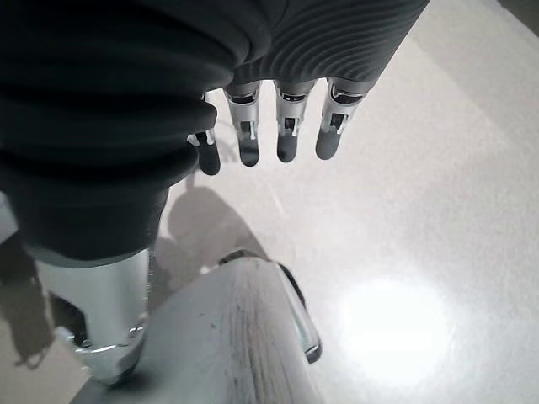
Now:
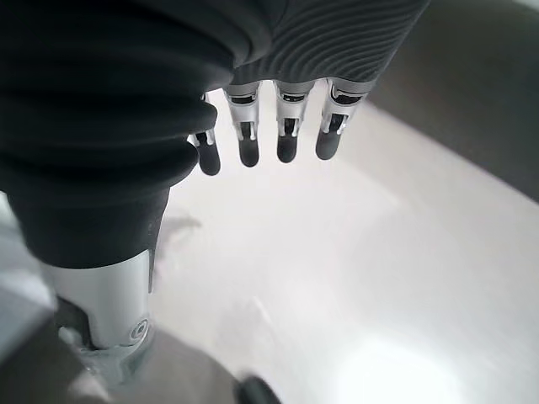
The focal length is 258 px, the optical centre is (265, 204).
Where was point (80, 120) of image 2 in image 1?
on the gripper
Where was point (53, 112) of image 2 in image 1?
on the gripper
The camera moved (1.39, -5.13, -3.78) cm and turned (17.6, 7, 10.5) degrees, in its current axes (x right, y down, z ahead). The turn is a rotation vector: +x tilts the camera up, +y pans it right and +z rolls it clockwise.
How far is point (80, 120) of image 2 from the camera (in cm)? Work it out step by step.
Same point in image 1: it moves with the camera, so can't triangulate
Estimated depth: about 3.7 cm
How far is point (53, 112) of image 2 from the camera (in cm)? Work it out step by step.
Same point in image 1: it moves with the camera, so can't triangulate
Estimated depth: about 3.6 cm
